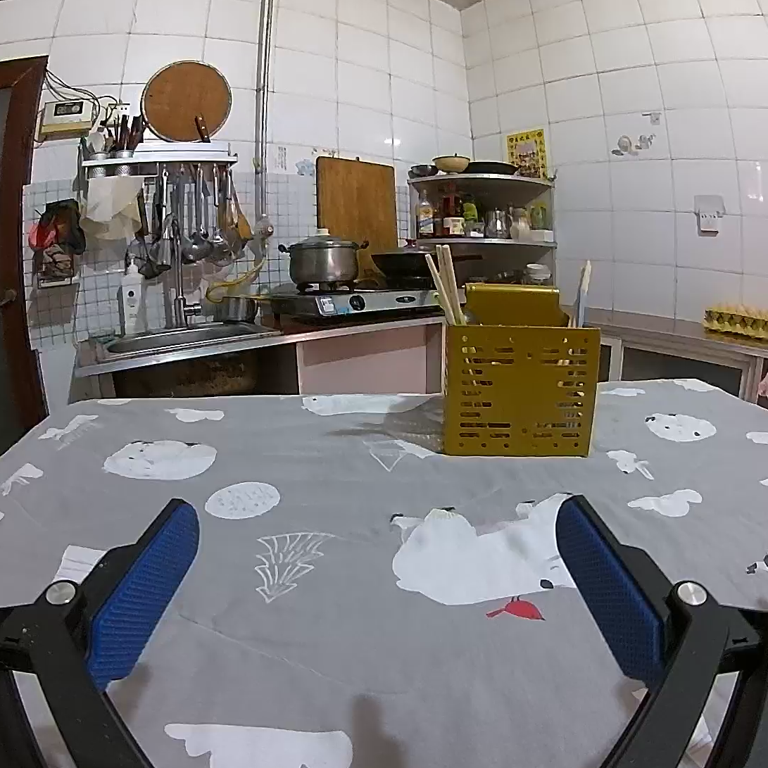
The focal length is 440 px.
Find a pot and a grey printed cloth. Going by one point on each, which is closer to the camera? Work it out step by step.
Pot: at (322, 257), depth ≈ 143.2 cm
Grey printed cloth: at (376, 655), depth ≈ 18.5 cm
Compare the depths: 18.5 < 143.2
Answer: grey printed cloth
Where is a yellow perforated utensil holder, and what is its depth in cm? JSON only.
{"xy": [521, 388], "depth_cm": 39.8}
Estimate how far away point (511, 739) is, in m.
0.128
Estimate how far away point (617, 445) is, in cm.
41.2
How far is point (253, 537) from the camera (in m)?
0.285
